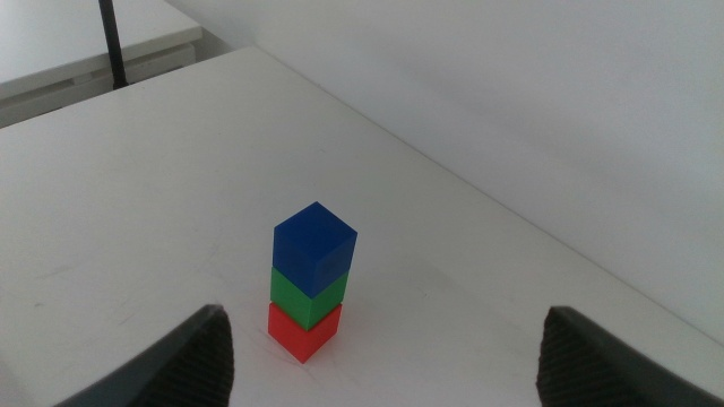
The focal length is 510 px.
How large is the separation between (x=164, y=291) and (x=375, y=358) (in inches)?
8.98

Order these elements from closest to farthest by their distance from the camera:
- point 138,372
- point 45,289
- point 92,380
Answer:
point 138,372
point 92,380
point 45,289

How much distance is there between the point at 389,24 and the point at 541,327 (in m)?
0.449

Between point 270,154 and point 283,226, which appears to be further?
point 270,154

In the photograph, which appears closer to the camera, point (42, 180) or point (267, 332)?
point (267, 332)

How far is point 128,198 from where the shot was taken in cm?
61.5

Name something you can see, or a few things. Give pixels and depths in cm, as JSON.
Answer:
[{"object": "white table", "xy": [135, 215], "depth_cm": 59.9}, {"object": "plain pale wall", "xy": [543, 78], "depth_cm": 61.2}]

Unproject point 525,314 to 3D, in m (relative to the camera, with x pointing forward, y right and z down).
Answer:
(0.595, 0.198, 0.126)

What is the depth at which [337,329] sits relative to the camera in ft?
1.757

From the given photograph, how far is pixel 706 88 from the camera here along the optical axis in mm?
504

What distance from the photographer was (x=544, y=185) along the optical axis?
67.6 cm

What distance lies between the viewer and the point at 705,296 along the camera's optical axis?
1.968 feet

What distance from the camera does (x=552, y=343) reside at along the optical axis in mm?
113

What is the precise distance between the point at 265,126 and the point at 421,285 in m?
0.347

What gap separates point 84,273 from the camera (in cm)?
53.2

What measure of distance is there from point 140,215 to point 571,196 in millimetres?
532

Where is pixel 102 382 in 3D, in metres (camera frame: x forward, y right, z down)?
(0.080, -0.039, 0.028)

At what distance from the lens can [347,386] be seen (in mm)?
491
